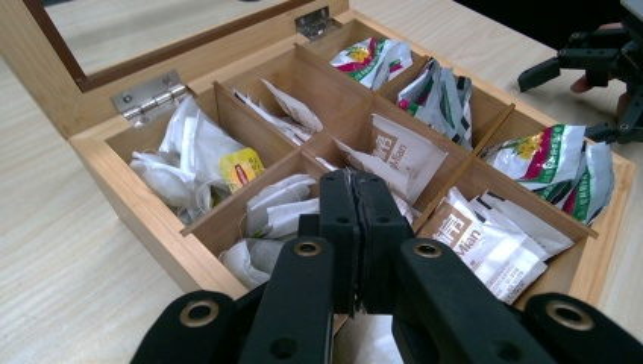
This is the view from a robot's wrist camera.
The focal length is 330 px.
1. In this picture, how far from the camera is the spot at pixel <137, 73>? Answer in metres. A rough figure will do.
Approx. 0.17 metres
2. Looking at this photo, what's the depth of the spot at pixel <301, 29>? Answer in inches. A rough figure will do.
Approx. 10 inches
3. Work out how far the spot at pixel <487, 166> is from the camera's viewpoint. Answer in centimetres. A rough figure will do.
Approx. 18 centimetres
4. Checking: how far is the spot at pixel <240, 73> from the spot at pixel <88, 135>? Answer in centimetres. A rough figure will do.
Approx. 9 centimetres
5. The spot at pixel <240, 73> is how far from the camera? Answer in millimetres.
Approx. 205 millimetres
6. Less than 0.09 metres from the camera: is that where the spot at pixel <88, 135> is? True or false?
False
